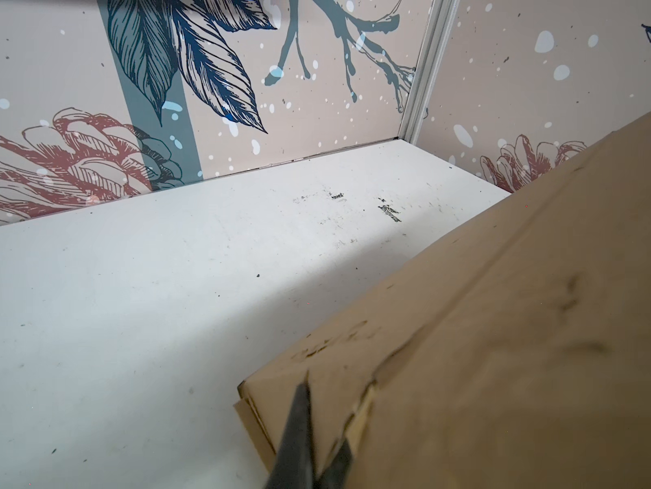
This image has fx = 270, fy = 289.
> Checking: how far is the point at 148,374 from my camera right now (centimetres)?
22.8 centimetres
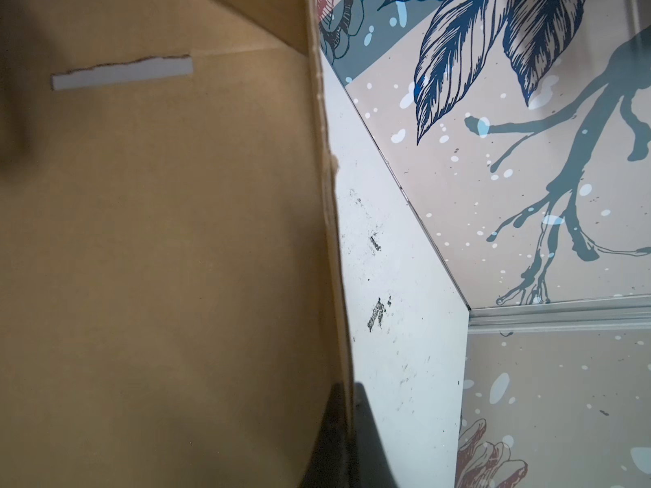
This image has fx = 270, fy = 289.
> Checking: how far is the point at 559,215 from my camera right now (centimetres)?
43.5 centimetres
